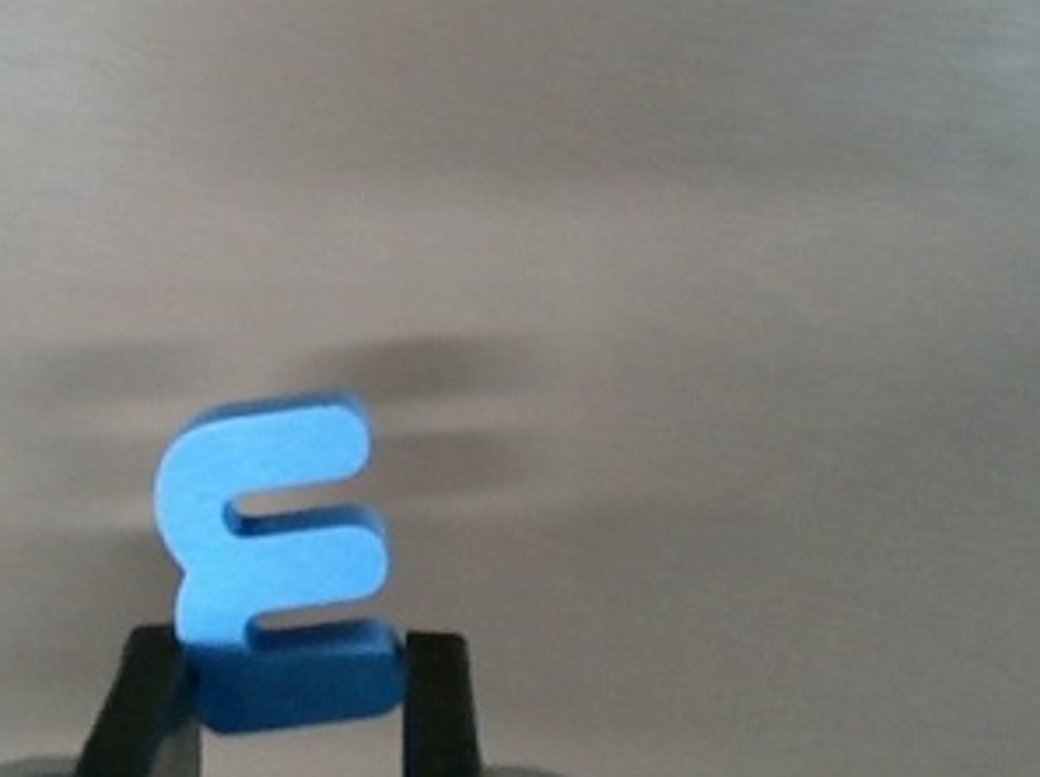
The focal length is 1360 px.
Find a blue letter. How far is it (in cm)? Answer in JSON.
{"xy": [271, 565], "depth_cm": 14.5}
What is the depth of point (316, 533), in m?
0.14
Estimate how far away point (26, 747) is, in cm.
19.8
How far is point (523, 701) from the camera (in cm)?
20.0
